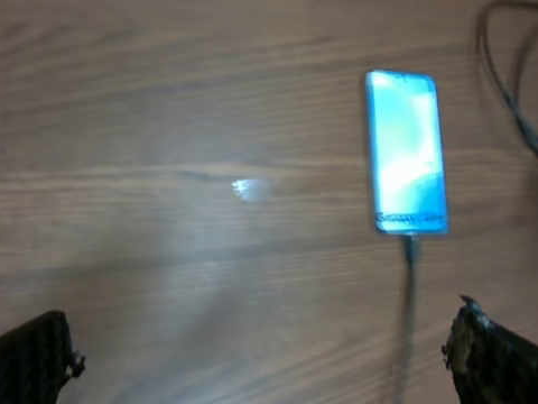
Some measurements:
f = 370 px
The phone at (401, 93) sits 33 cm from the gripper's fingertips.
